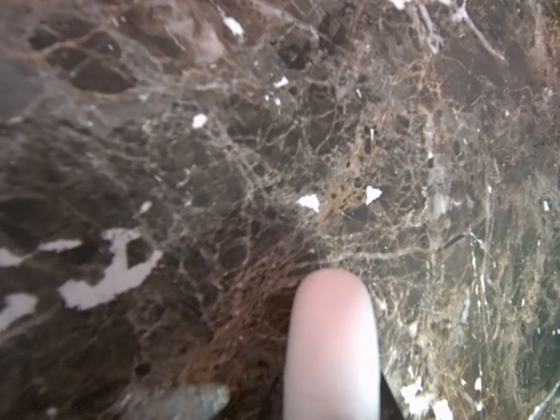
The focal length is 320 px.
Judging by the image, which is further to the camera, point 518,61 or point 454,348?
point 518,61

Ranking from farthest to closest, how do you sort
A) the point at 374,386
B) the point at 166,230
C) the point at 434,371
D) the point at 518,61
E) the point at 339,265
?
the point at 518,61 > the point at 434,371 > the point at 339,265 > the point at 166,230 > the point at 374,386

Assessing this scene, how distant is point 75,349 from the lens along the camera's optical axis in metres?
0.082

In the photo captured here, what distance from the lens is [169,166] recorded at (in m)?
0.090

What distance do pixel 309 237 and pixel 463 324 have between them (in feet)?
0.316

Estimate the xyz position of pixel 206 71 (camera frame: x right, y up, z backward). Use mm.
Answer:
(-20, 36, -94)

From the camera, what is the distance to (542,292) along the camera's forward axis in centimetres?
18.2

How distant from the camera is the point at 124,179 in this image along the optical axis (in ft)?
0.282

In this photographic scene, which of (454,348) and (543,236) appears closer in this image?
(454,348)

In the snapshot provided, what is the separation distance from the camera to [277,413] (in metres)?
0.081

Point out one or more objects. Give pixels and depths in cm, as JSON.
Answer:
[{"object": "pale round case", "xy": [329, 349], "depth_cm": 6.7}]

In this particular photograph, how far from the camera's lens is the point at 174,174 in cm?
9.1

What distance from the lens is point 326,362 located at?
0.066 m

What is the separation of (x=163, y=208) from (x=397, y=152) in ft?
0.292

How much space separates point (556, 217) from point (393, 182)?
0.504 ft

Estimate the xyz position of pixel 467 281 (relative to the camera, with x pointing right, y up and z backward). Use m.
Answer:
(0.091, -0.033, -0.147)

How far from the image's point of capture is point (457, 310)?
0.143 meters
